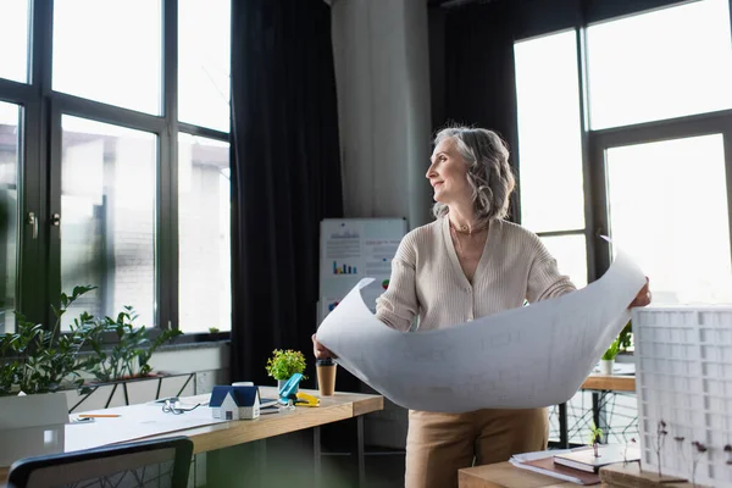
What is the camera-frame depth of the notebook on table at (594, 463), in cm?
132.4
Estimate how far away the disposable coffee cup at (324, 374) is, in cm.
261.7
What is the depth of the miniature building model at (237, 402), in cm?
202.7
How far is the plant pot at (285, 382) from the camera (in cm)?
256.8
